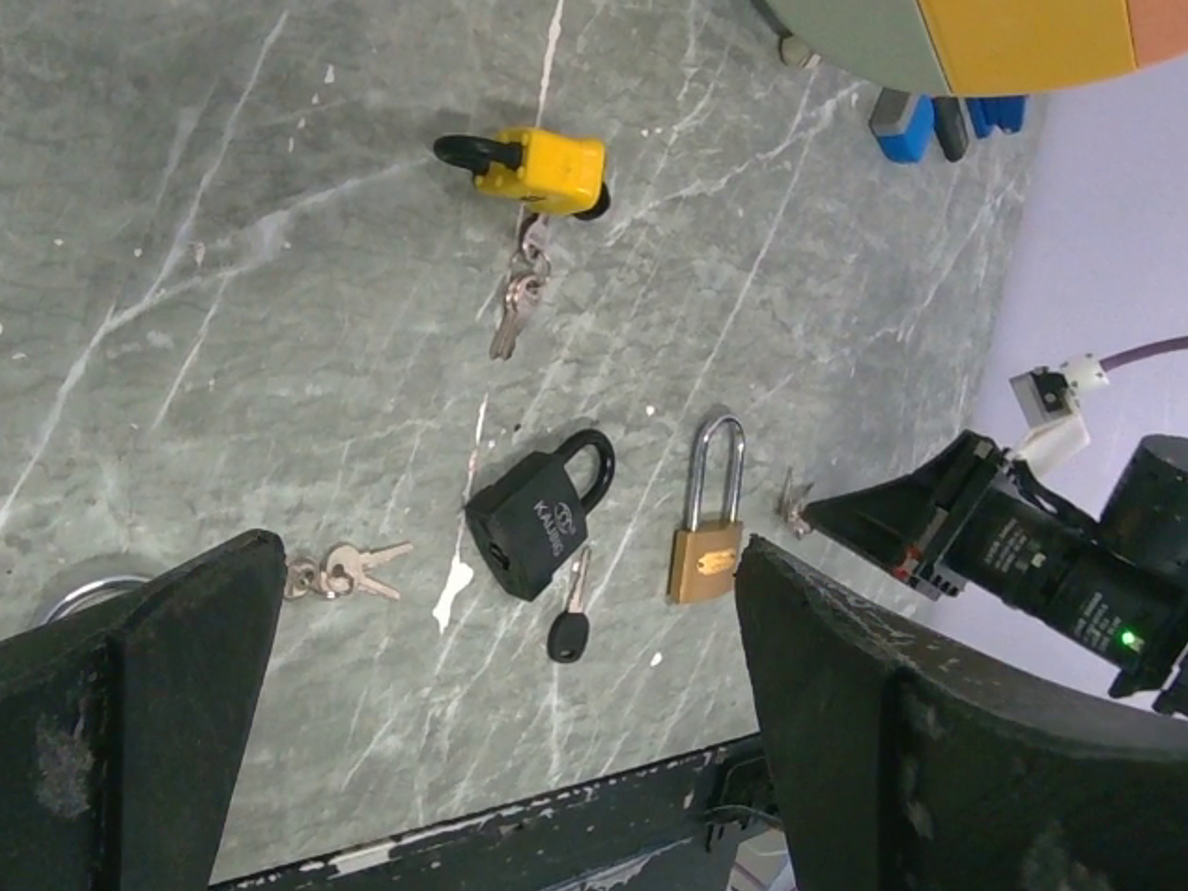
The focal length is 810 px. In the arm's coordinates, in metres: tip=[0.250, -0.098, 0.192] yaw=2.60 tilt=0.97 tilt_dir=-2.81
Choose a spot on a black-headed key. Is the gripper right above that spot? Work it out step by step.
Black-headed key: at (570, 619)
Spot straight below the gripper: (169, 423)
Offset right in the picture ≈ 0.197 m
Offset up in the picture ≈ -0.127 m
Picture right, in the arm's axes = (cos(yaw), sin(yaw)) = (cos(2.60), sin(2.60)) = (-0.857, 0.516)
Picture up, in the arm's axes = (-sin(yaw), cos(yaw)) = (-0.516, -0.857)
Move = offset right × picture right + offset up × picture up = 0.197 × (-0.857, 0.516) + (-0.127) × (-0.516, -0.857) = (-0.103, 0.210) m
New position = tip + move = (0.250, -0.098) + (-0.103, 0.210) = (0.147, 0.112) m
Length of the move = √((-0.103)² + 0.210²) = 0.234 m
Lined up (within 0.02 m)? 0.234 ≥ 0.02, so no
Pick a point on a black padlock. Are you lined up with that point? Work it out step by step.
Black padlock: at (535, 525)
Spot straight below the gripper: (169, 423)
Offset right in the picture ≈ 0.148 m
Offset up in the picture ≈ -0.060 m
Picture right, in the arm's axes = (cos(yaw), sin(yaw)) = (cos(2.60), sin(2.60)) = (-0.857, 0.516)
Picture up, in the arm's axes = (-sin(yaw), cos(yaw)) = (-0.516, -0.857)
Move = offset right × picture right + offset up × picture up = 0.148 × (-0.857, 0.516) + (-0.060) × (-0.516, -0.857) = (-0.096, 0.128) m
New position = tip + move = (0.250, -0.098) + (-0.096, 0.128) = (0.154, 0.030) m
Length of the move = √((-0.096)² + 0.128²) = 0.160 m
Lined up (within 0.02 m)? 0.160 ≥ 0.02, so no
